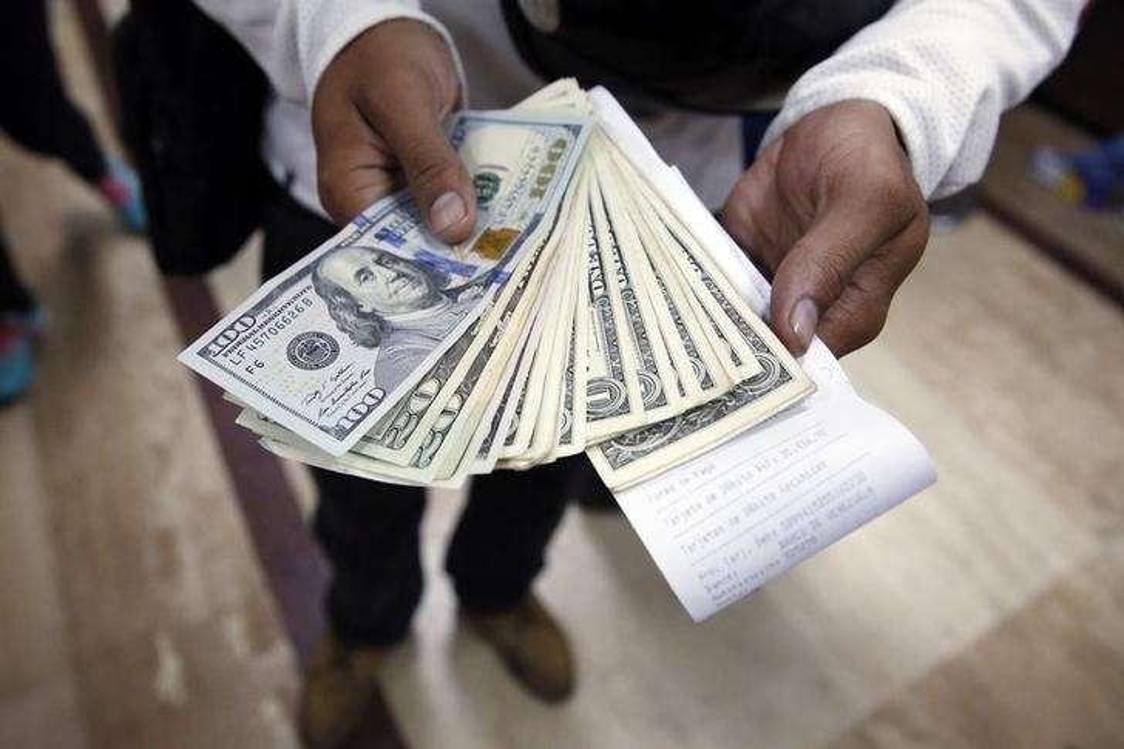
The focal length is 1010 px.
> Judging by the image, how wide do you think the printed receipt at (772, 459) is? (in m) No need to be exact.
0.09 metres.
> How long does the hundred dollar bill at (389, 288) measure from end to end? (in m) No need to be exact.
0.15 metres.
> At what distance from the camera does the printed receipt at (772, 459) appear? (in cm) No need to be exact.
30 centimetres.
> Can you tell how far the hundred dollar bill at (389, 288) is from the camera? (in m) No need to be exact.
0.34 metres.
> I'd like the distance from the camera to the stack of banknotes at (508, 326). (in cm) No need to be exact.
33 centimetres.
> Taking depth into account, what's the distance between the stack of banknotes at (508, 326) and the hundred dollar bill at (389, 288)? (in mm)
44 millimetres.
